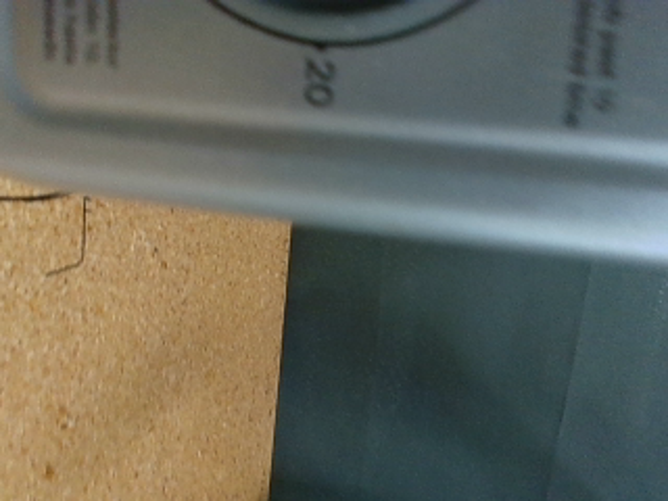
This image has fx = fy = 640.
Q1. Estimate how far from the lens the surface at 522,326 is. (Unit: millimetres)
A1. Roughly 410 millimetres.

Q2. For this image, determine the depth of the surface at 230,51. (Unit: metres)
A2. Roughly 0.062 metres.

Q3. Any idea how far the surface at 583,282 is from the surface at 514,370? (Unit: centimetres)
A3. Roughly 7.2 centimetres.

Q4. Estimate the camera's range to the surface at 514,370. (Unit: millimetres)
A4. Roughly 418 millimetres.

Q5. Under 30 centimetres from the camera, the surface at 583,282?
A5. No.

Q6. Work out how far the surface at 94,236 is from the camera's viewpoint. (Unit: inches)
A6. Roughly 8.8 inches.

